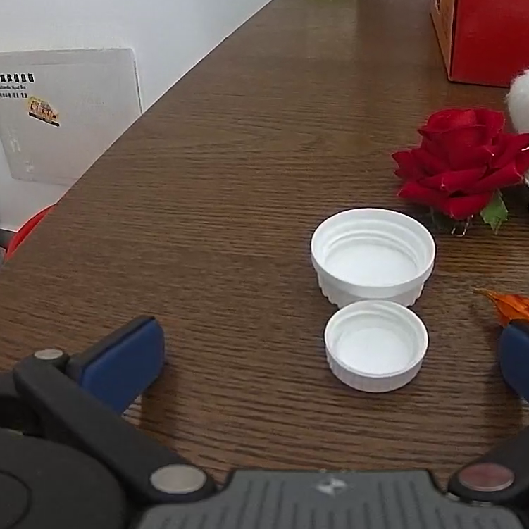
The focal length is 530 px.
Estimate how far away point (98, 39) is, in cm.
92.8
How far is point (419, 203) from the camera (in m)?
0.226
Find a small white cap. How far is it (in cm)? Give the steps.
Pixel: (375, 339)
Opposite edges: (325, 346), (427, 346)
Span in the image = 427 - 325 = 102 px
True span ≈ 3.0 cm
Distance = focal length · true span / span in the image = 530 · 3.0 / 102 = 15.6 cm
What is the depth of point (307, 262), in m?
0.196
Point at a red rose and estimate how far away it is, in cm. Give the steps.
Pixel: (465, 158)
Opposite edges: (424, 126), (494, 193)
Span in the image = √((494 - 424)² + (193 - 126)²) = 97 px
True span ≈ 3.9 cm
Distance = focal length · true span / span in the image = 530 · 3.9 / 97 = 21.3 cm
